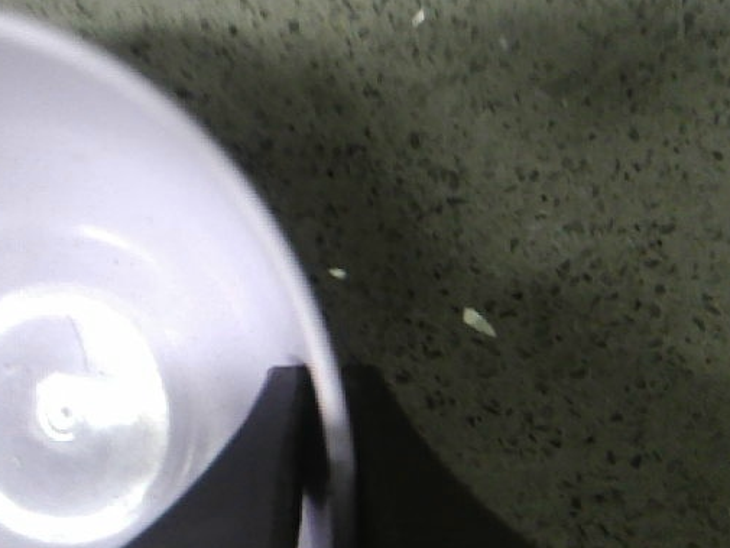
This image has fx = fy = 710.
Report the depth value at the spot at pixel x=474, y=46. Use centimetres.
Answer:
Somewhere near 16.0 centimetres.
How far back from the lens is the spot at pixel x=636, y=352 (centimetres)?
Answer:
Maybe 15.6 centimetres.
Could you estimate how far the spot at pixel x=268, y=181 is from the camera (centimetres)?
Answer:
Roughly 16.1 centimetres from the viewpoint.
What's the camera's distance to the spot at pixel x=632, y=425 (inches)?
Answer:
Maybe 6.1 inches.
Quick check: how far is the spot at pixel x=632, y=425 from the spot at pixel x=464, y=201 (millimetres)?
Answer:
approx 59 millimetres
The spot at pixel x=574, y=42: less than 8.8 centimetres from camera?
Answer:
No
